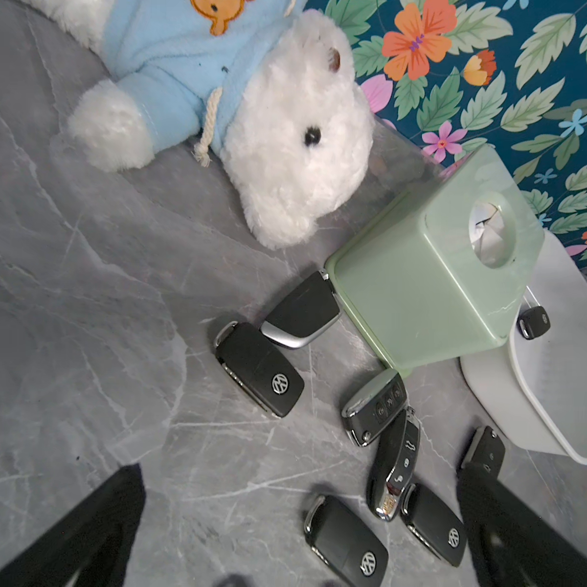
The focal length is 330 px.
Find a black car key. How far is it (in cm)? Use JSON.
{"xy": [344, 541], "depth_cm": 21.5}
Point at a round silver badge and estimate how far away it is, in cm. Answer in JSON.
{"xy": [279, 384], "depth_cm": 22.0}
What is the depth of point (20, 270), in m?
0.178
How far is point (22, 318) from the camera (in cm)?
17.3
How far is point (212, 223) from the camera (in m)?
0.246
